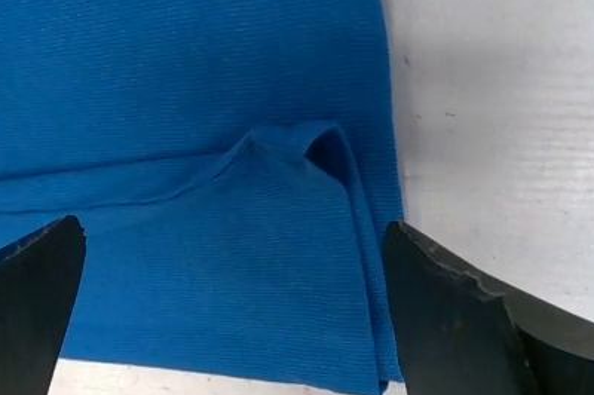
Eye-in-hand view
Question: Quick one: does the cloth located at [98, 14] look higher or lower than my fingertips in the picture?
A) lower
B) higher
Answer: B

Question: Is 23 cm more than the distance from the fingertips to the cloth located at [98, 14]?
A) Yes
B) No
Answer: A

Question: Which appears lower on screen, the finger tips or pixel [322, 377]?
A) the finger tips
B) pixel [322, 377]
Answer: B

